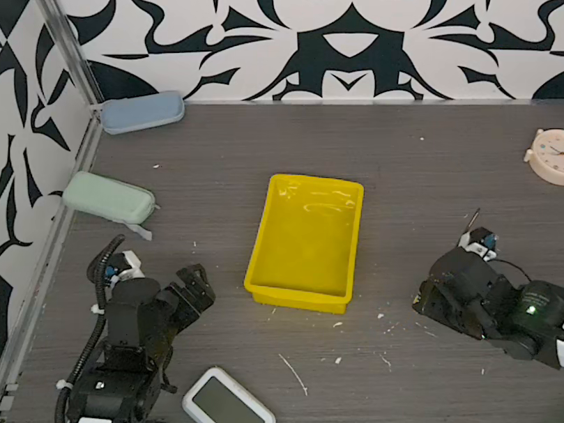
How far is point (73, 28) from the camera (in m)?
1.12
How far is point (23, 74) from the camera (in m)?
1.00
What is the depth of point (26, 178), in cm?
100.7
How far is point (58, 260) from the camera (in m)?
1.03
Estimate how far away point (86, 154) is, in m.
1.22
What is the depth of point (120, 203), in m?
1.04
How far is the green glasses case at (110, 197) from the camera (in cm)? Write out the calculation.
Endpoints: (66, 186), (154, 208)
Physical size ≈ 18.8 cm
Size in pixels = √((154 - 66)² + (208 - 186)²) = 91 px
Focal length ≈ 530 px
Depth = focal length · physical size / size in pixels = 530 · 18.8 / 91 = 109.5 cm
